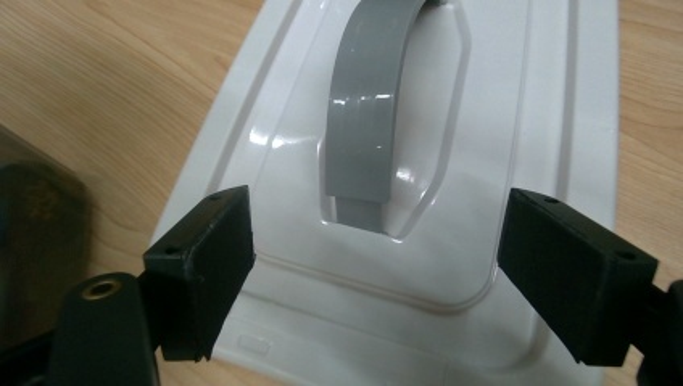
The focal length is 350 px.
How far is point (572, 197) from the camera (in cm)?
12.9
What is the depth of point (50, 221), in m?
0.14
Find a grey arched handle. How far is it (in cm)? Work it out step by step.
Pixel: (368, 65)
Endpoints: (329, 103), (396, 115)
Apparent size = √((396 − 329)² + (115 − 103)²) = 68 px
Actual size ≈ 2.3 cm
Distance = focal length × actual size / apparent size = 350 × 2.3 / 68 = 11.8 cm
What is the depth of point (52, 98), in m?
0.20
